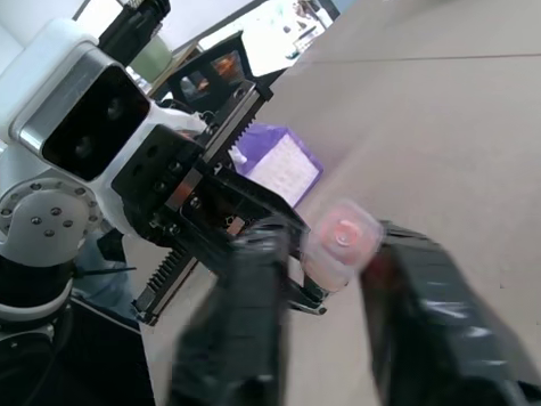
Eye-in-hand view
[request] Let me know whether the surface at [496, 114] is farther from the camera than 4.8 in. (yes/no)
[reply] Yes
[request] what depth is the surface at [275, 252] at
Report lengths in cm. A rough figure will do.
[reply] About 8 cm
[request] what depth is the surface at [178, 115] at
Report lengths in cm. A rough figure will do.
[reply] About 22 cm
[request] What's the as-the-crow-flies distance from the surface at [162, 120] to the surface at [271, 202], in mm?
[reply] About 63 mm
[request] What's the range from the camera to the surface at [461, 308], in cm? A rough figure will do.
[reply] About 6 cm
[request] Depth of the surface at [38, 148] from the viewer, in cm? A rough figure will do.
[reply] About 15 cm
